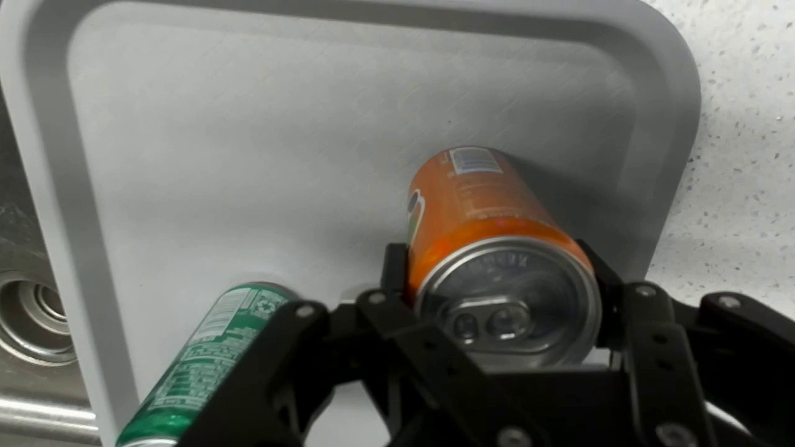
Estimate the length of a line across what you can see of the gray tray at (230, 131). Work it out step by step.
Physical span: about 30.8 cm
Edge pixels: (42, 226), (685, 44)
Span in pixels = sqrt((685 - 42)^2 + (226 - 44)^2) = 668 px
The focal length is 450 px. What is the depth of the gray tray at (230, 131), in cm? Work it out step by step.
Depth = focal length * physical span / span in pixels = 450 * 30.8 / 668 = 20.7 cm
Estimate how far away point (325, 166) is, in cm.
22.6
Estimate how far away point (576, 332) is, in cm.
13.7
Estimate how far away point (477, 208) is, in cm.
14.1
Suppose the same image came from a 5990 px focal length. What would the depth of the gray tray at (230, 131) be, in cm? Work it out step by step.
Depth = focal length * physical span / span in pixels = 5990 * 30.8 / 668 = 276.2 cm
